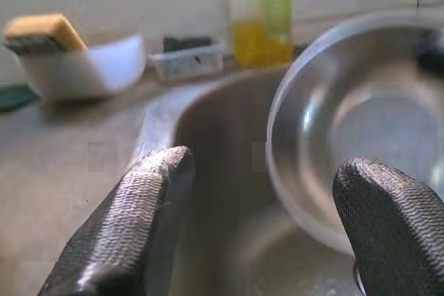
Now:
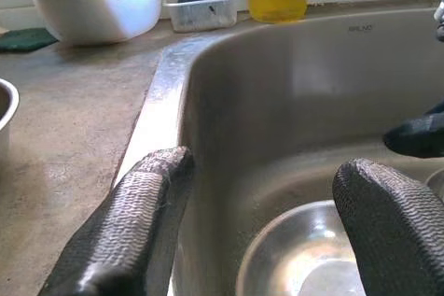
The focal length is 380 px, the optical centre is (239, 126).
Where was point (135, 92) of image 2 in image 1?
[120, 156]
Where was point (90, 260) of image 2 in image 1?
on the gripper
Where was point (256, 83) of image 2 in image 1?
[246, 130]
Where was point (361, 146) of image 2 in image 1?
hidden
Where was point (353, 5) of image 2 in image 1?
hidden
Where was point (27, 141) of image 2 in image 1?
[1, 225]
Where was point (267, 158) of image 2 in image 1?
[262, 204]
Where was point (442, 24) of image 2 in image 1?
moved
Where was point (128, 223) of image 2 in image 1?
on the gripper
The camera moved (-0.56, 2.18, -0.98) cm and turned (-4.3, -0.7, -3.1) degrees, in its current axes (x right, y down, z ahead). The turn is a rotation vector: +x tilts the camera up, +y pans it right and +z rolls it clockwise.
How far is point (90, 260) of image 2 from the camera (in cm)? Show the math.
Same point in image 1: it moves with the camera, so can't triangulate
Depth ≈ 5.9 cm
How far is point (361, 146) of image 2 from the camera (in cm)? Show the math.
Same point in image 1: hidden, so can't triangulate
Depth ≈ 51.4 cm
